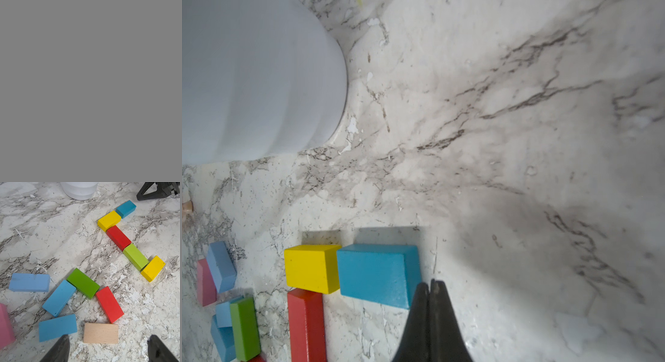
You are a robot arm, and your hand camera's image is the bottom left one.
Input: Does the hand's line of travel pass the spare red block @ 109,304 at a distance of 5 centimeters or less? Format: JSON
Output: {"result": false}
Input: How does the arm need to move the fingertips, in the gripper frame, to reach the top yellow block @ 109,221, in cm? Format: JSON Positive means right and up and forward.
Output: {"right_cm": 0.4, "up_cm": 4.6, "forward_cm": 27.5}
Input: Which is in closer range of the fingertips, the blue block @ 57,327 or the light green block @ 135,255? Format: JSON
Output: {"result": "blue block"}
